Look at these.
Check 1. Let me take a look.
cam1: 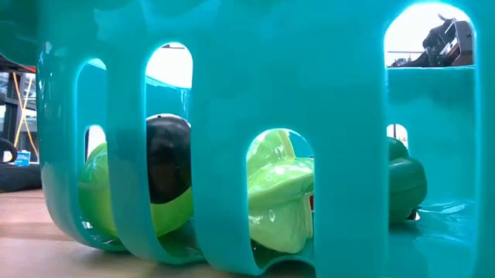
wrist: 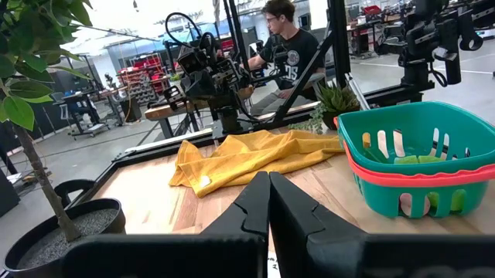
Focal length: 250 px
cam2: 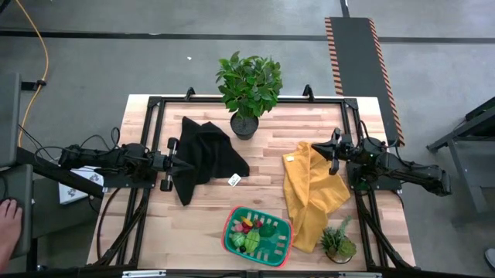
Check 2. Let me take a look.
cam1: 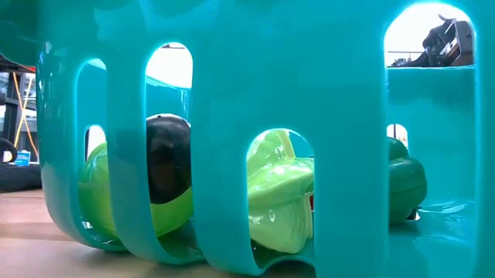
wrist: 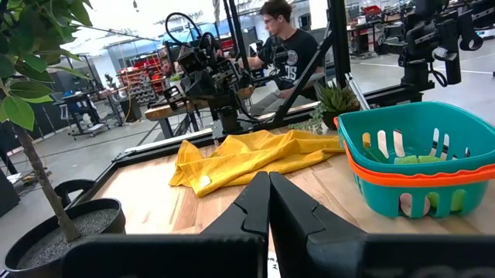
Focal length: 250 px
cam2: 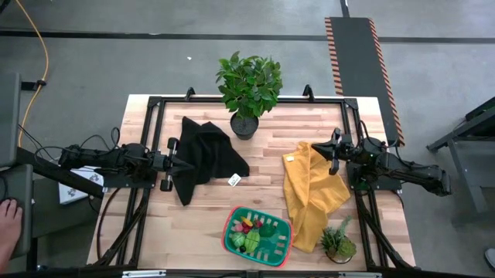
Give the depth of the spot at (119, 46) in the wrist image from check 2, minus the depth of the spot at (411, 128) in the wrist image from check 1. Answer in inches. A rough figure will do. 148 in
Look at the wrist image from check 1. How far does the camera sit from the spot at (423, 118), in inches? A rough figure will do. 17 in
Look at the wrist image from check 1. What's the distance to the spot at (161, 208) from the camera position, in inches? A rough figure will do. 19 in
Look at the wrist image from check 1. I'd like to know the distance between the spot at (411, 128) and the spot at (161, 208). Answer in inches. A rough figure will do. 19 in
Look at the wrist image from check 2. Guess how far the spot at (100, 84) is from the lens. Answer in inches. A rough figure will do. 175 in
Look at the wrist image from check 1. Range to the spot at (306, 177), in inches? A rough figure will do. 19 in
